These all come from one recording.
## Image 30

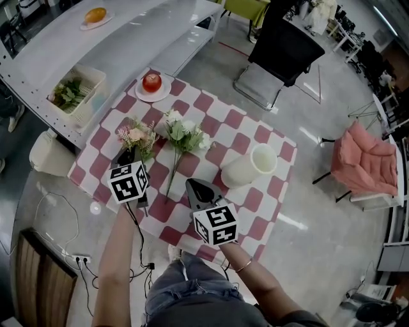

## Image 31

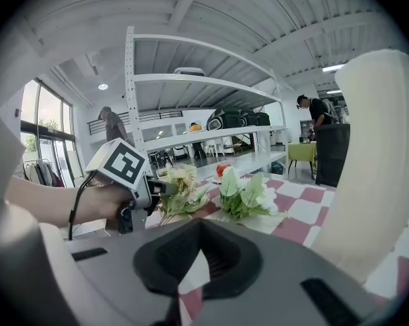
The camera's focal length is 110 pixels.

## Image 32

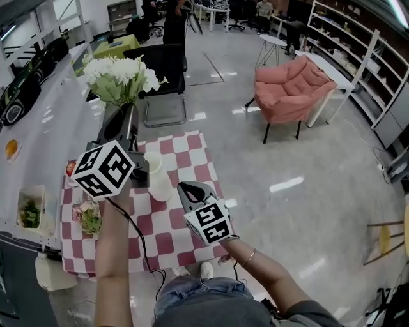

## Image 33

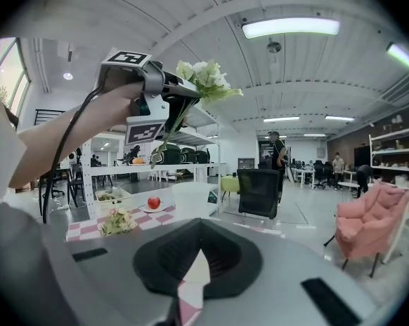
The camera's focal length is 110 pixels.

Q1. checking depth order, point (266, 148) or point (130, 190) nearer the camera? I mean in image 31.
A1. point (130, 190)

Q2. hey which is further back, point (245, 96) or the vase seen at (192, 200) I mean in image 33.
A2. point (245, 96)

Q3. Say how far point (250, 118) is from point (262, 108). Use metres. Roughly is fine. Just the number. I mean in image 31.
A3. 0.8

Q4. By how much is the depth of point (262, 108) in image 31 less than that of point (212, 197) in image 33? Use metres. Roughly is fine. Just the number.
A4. 0.7

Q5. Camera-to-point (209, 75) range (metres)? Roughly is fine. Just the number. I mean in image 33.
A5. 0.2

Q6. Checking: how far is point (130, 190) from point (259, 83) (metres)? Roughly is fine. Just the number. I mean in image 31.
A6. 2.2

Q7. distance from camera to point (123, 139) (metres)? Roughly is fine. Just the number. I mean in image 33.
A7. 5.0

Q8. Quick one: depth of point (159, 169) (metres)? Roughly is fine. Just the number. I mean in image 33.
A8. 0.9

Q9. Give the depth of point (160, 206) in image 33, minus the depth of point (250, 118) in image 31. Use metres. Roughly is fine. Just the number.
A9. -0.6

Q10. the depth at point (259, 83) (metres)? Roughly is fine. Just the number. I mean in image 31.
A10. 1.5

